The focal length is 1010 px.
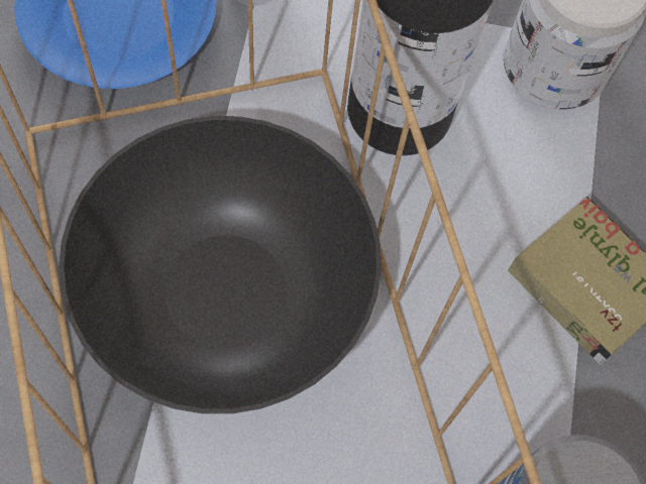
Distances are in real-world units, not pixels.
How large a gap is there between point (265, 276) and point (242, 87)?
14.5cm

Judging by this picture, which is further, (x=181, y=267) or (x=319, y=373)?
(x=181, y=267)

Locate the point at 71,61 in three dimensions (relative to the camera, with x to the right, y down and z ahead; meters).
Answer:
(-0.178, -0.128, 0.715)

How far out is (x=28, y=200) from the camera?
685 millimetres

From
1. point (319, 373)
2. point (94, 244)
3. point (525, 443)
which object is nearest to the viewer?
point (525, 443)

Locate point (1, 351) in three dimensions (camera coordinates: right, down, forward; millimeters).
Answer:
(-205, 70, 643)

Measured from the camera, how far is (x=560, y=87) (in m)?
0.698

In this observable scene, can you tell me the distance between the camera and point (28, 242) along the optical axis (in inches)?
26.49

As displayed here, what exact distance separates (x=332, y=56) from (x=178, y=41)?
0.368ft

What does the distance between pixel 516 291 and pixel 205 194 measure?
218 millimetres

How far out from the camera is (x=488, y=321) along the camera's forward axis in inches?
26.21

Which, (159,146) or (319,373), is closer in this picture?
(319,373)

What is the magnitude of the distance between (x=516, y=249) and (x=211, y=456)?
246 millimetres

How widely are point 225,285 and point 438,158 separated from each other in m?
0.176

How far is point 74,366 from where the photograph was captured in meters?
0.642

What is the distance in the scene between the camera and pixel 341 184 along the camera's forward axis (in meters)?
0.636

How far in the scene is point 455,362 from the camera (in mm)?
654

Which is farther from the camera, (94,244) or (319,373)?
(94,244)

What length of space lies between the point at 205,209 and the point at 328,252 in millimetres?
89

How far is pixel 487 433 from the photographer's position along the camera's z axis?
637 mm

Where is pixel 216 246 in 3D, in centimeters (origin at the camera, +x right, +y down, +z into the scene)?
(-7.1, 0.3, 67.2)

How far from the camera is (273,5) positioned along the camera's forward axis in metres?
0.753

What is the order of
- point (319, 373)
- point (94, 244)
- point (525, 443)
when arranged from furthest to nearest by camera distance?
point (94, 244)
point (319, 373)
point (525, 443)
